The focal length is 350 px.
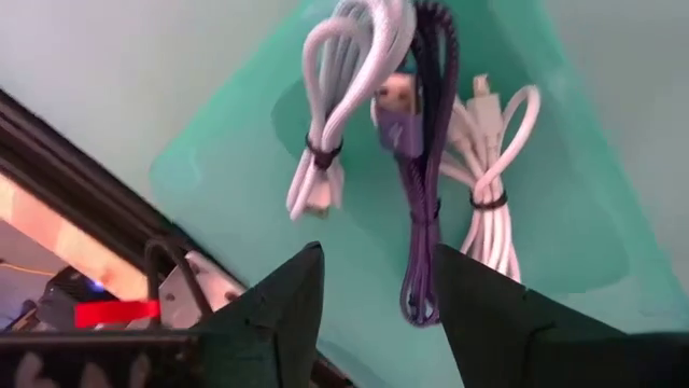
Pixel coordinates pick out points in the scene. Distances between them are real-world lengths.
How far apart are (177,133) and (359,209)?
10.7 cm

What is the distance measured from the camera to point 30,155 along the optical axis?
228mm

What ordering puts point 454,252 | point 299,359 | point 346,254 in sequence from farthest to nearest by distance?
point 346,254 > point 454,252 > point 299,359

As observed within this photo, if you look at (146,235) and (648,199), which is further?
(146,235)

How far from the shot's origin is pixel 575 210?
14.7 centimetres

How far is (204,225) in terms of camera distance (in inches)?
8.99

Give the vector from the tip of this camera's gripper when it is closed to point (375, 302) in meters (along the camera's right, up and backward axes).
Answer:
(0.007, -0.048, -0.112)

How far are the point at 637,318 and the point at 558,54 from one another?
0.137 metres

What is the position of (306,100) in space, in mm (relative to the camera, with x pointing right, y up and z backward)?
(-18, 43, -155)

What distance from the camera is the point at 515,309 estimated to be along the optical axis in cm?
6.5

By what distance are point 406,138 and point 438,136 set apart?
13mm

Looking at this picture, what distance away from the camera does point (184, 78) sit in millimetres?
165

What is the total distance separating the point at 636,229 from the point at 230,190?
7.78 inches

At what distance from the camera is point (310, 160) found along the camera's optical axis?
0.443ft

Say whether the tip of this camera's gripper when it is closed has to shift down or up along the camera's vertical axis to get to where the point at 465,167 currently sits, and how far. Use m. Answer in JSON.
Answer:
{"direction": "up", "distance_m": 0.031}

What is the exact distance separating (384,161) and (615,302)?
5.15 inches

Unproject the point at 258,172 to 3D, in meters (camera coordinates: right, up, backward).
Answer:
(-0.048, 0.013, -0.188)

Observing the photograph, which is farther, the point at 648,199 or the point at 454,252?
the point at 648,199

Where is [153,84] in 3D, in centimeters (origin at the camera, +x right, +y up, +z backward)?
(-9.7, 5.6, -17.3)

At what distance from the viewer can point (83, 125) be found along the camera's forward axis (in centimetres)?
20.5

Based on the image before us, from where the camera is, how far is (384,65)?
0.332ft

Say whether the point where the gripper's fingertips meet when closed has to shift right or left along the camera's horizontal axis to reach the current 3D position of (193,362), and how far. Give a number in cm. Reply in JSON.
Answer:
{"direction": "left", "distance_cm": 2.6}

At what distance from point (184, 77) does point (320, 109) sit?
0.088 metres

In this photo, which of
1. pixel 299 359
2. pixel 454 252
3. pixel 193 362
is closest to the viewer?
pixel 193 362

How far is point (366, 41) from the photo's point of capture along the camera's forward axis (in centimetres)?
10.3

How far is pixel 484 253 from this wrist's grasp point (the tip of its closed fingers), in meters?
0.068
